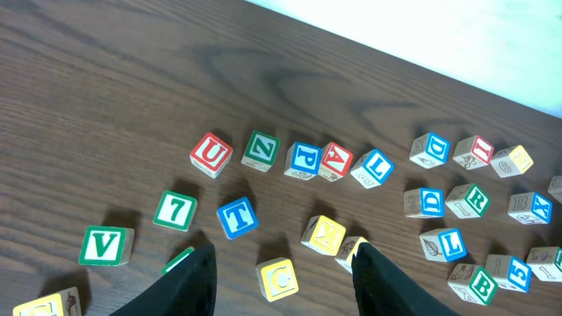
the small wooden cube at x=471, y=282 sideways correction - 20.4 centimeters to the right
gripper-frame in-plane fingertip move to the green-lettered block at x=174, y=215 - 9.5 centimeters to the left, then 8.3 centimeters down
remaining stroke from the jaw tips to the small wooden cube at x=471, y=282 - 14.5 centimeters
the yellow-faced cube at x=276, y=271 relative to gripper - 0.6 centimeters to the left, then 13.3 centimeters down, then 11.6 centimeters forward
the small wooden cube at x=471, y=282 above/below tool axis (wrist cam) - 18.2 centimeters down
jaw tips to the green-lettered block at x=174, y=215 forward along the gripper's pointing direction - 13.1 centimeters
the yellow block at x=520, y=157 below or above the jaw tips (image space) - above
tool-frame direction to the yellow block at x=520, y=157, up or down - down
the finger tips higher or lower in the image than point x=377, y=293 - higher
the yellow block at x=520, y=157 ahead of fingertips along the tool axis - 26.5 centimeters
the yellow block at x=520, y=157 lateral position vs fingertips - 31.3 centimeters to the right
